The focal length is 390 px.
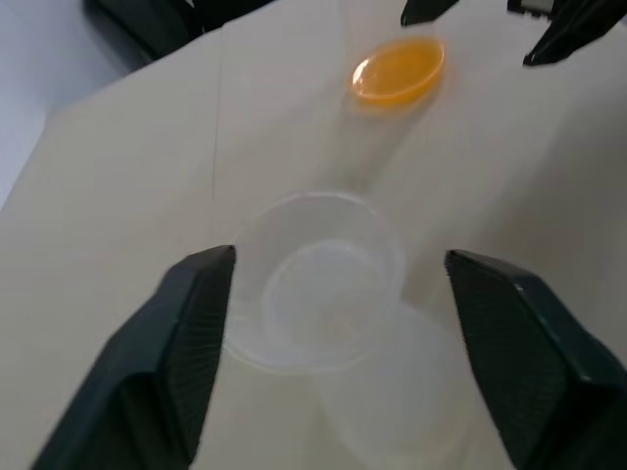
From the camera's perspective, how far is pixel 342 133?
14.77 inches

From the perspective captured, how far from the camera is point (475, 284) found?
0.088 metres

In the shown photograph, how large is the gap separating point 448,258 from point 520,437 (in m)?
0.049

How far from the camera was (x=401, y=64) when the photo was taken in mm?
393

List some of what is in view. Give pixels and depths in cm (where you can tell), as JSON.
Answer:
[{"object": "clear funnel", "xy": [318, 284]}, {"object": "orange liquid", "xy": [397, 70], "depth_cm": 39.0}]

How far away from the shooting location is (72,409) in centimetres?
5.7

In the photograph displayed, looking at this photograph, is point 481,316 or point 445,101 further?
point 445,101

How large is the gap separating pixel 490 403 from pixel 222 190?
1.140ft

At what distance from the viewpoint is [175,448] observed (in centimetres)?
6.5

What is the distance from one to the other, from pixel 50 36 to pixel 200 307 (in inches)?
38.18

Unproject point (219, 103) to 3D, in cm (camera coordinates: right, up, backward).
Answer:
(-12.2, 17.5, -50.4)

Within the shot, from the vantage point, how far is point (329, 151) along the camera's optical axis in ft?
1.206

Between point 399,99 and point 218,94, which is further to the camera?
point 218,94

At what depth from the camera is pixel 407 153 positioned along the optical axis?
330 millimetres

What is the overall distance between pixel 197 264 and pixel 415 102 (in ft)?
1.089

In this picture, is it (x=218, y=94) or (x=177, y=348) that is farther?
(x=218, y=94)

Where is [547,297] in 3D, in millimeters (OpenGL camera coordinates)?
(42, -11, -69)

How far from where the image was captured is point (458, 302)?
0.320 ft
